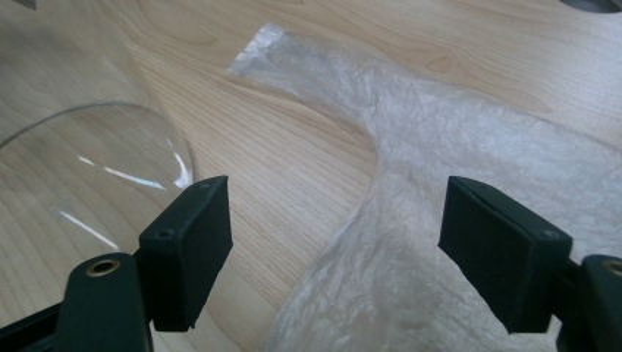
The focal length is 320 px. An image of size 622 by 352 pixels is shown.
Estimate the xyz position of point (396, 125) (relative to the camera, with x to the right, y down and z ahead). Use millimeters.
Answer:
(44, -25, 161)

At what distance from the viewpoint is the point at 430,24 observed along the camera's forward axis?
0.634 ft

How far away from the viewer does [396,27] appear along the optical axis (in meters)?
0.195

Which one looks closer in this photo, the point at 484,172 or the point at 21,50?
the point at 484,172

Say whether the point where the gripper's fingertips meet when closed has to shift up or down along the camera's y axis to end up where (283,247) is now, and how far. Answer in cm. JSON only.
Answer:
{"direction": "down", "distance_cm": 2.4}

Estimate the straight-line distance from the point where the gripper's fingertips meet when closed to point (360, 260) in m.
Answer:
0.036

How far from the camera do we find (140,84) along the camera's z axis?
19.8 cm

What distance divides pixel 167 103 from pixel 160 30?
0.237ft

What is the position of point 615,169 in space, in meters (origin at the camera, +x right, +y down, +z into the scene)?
(0.132, -0.003, 0.137)

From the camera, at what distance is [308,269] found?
13.2 centimetres

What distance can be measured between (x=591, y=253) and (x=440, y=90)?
97mm

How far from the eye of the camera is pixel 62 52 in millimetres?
224

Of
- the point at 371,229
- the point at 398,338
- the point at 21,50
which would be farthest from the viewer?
the point at 21,50

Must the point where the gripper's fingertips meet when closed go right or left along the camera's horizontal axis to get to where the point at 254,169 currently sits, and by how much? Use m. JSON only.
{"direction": "left", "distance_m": 0.036}

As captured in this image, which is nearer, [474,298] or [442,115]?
[474,298]

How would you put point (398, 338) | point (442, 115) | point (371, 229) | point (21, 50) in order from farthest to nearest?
point (21, 50)
point (442, 115)
point (371, 229)
point (398, 338)

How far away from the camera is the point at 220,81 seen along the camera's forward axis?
0.190m

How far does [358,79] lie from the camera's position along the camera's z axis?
178 mm

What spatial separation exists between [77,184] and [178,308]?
0.142 m

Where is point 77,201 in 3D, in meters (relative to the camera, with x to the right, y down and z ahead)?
(-0.119, 0.013, 0.161)

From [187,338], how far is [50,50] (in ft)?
0.756

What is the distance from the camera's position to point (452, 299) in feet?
0.395

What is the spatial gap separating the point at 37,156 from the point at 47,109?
0.121 feet

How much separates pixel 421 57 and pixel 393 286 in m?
0.128

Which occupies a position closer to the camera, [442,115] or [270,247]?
[270,247]

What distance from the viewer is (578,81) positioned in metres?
0.161

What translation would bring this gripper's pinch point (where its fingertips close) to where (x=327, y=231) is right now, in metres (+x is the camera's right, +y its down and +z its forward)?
(-0.001, 0.018, 0.027)
